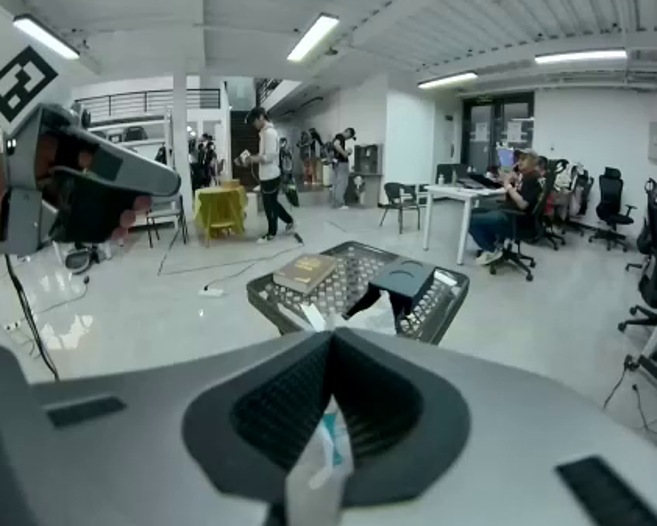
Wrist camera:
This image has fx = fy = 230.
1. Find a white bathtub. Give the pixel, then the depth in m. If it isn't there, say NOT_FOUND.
NOT_FOUND
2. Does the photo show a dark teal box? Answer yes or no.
yes
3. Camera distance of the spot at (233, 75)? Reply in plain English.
Looking through the camera, the spot at (233, 75) is about 3.20 m away.
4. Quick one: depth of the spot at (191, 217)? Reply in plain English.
The picture puts the spot at (191, 217) at a depth of 3.77 m.
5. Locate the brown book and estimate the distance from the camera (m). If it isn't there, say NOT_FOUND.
(305, 273), 0.83 m
